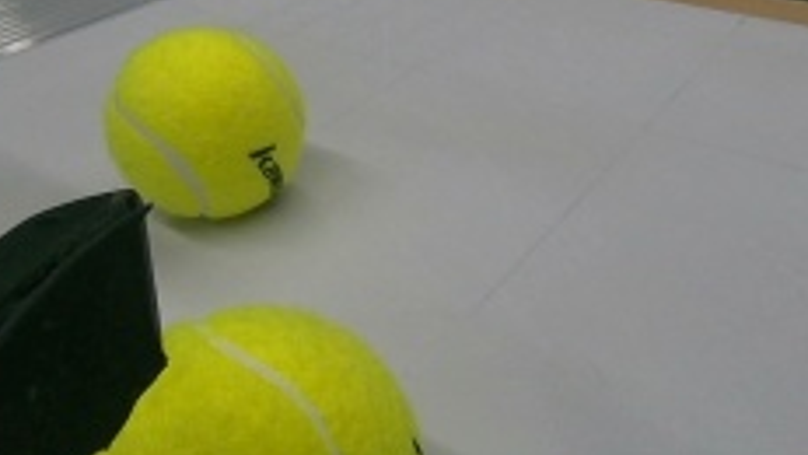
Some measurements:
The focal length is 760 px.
Tell me if the tennis ball at pixel (204,103) is wider than 10 centimeters. Return JSON.
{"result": false}

